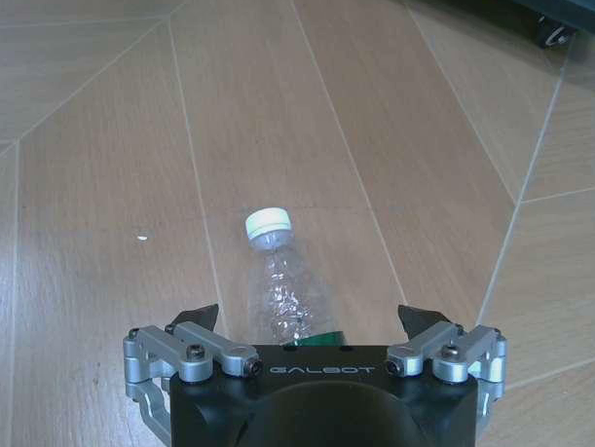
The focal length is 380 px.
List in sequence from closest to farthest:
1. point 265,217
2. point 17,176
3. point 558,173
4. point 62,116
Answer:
point 265,217 → point 17,176 → point 62,116 → point 558,173

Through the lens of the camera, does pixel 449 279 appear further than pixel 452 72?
No

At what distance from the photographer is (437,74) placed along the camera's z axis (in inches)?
16.12

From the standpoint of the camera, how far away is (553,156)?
386 mm

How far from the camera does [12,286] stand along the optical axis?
269 millimetres

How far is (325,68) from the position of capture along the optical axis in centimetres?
39.2

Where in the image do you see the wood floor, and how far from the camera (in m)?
[100,115], 0.335 m

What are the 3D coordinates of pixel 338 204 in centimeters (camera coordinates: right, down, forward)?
(3.5, -1.6, 32.9)

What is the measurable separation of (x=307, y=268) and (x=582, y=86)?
39.4 cm

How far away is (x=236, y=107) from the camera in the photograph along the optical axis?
357mm

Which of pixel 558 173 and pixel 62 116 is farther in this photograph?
pixel 558 173

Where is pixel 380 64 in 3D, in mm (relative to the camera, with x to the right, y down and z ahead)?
(87, -168, 404)

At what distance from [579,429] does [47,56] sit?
54.8 centimetres

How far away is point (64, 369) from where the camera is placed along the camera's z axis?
0.253 m

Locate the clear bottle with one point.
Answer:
(285, 284)

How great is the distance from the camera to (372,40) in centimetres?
41.8

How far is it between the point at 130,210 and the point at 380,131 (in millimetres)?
236

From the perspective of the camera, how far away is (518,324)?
31.0cm

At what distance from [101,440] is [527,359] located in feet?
1.028
